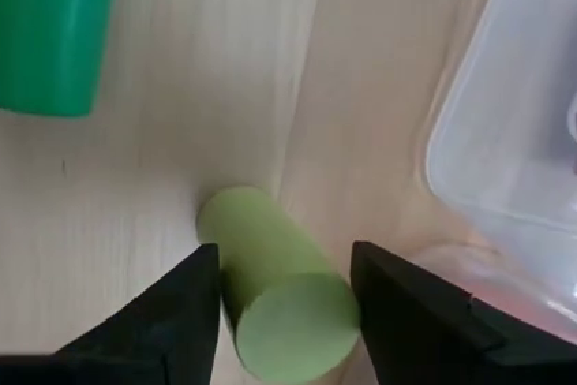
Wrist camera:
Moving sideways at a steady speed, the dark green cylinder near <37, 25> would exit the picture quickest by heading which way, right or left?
Left
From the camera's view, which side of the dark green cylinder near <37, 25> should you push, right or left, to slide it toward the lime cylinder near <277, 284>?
Left
